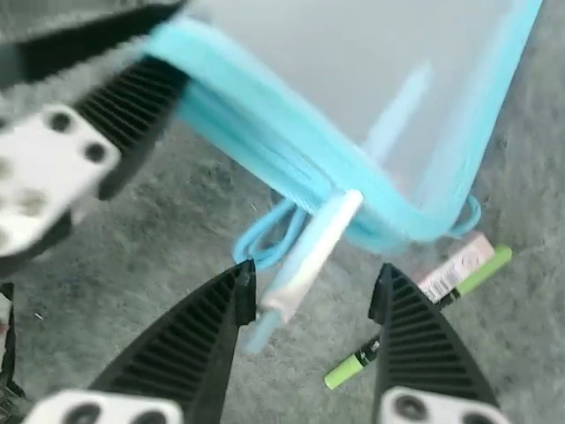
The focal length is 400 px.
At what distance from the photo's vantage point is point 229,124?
16.6 centimetres

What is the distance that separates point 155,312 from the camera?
24.5 centimetres

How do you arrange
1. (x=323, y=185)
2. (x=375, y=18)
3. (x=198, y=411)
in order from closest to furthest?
(x=198, y=411), (x=323, y=185), (x=375, y=18)

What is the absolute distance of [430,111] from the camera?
0.763 ft

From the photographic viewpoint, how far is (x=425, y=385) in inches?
3.23

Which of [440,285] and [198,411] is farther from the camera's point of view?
[440,285]

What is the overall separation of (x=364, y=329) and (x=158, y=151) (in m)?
0.17

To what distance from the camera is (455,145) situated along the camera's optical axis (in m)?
0.22

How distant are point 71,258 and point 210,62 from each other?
0.526 feet

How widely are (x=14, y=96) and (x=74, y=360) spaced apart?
0.16m

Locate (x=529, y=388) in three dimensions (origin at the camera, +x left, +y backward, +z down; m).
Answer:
(-0.157, -0.262, 0.116)

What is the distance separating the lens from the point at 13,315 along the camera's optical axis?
0.24 m

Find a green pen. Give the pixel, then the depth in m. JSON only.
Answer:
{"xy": [345, 370], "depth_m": 0.253}

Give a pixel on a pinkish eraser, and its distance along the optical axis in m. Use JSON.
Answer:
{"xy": [459, 260], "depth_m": 0.237}

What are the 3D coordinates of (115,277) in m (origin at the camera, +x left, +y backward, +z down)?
(0.106, -0.241, 0.039)

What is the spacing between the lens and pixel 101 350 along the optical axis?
24.8 centimetres

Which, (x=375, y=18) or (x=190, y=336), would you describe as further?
(x=375, y=18)

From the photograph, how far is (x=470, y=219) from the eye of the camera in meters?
0.25

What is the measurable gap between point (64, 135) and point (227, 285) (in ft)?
0.20

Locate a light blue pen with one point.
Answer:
(305, 256)

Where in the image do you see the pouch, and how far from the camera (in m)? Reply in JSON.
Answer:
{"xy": [353, 71], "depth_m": 0.227}
